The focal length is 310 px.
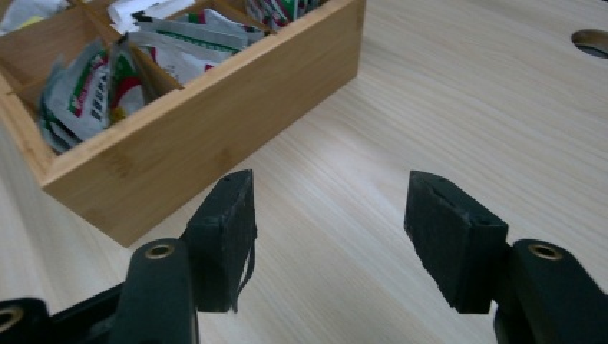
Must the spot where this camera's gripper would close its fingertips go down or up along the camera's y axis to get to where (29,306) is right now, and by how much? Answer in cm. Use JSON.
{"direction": "down", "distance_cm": 1.8}

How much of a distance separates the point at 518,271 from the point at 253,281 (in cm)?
14.8

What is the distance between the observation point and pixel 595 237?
0.625ft

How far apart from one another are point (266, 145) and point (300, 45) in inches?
3.07

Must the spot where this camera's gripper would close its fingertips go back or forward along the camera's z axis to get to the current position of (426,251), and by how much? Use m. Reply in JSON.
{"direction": "back", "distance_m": 0.026}

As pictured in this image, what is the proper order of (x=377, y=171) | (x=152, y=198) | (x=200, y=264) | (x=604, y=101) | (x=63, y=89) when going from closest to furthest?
1. (x=200, y=264)
2. (x=63, y=89)
3. (x=152, y=198)
4. (x=377, y=171)
5. (x=604, y=101)

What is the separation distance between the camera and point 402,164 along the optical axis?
22.7 centimetres

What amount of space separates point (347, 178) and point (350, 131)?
0.149ft

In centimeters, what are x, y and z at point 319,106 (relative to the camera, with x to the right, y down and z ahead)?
(1.3, -5.5, 26.5)

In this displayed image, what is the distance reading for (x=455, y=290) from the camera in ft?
0.24

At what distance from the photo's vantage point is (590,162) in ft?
0.73

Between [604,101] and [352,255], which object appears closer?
[352,255]

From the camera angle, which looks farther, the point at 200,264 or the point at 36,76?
the point at 36,76

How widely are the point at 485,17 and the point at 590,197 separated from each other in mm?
223

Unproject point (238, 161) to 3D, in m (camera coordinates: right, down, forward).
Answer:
(-0.048, -0.008, 0.231)

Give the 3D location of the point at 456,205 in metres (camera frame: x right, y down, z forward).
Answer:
(0.037, 0.008, 0.074)

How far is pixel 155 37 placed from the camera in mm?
202

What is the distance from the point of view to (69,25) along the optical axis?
23.3 centimetres

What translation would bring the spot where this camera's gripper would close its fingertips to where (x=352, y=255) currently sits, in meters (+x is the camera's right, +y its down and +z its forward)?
(0.021, 0.045, 0.077)

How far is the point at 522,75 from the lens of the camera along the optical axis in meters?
0.28

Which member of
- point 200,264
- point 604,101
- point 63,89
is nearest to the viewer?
point 200,264

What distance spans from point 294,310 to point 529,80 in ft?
0.91

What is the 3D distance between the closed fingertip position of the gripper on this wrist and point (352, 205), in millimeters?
101

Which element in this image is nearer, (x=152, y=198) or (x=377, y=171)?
(x=152, y=198)

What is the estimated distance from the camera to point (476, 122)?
248 millimetres

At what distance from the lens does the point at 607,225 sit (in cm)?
19.4

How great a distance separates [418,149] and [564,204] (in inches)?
3.88
